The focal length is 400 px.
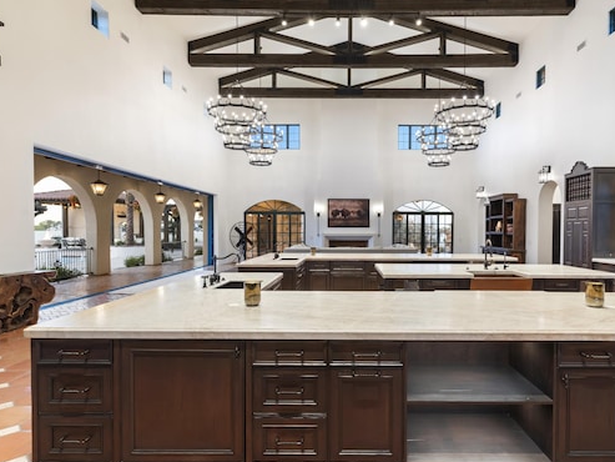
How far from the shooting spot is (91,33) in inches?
286

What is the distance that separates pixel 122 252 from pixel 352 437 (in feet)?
46.9

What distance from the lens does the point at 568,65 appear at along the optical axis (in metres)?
8.29

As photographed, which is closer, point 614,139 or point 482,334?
point 482,334

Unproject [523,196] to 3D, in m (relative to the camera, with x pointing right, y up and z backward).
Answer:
(6.00, 0.95, -10.53)

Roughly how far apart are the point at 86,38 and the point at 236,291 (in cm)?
629

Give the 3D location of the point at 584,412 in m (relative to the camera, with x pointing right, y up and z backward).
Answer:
(1.41, -0.92, -1.88)

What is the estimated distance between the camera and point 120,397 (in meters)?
2.13

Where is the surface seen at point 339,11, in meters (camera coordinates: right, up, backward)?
(0.70, 4.58, -8.35)

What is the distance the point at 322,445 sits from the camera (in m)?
2.03

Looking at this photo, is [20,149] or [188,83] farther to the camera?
[188,83]

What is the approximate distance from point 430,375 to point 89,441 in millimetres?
1911

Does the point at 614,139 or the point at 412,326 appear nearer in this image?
the point at 412,326

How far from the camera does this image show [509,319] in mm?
2089

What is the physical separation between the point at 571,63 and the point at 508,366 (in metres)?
8.47

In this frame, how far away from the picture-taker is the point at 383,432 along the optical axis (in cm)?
200

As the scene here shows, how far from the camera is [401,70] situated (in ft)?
48.4

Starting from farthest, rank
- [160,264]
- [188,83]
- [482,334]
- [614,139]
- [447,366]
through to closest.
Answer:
1. [160,264]
2. [188,83]
3. [614,139]
4. [447,366]
5. [482,334]

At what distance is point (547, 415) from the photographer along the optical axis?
1.98 m

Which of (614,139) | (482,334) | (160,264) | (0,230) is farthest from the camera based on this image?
(160,264)

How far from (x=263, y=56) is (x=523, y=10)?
6419 mm

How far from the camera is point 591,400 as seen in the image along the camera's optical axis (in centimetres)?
188

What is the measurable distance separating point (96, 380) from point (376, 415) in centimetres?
144
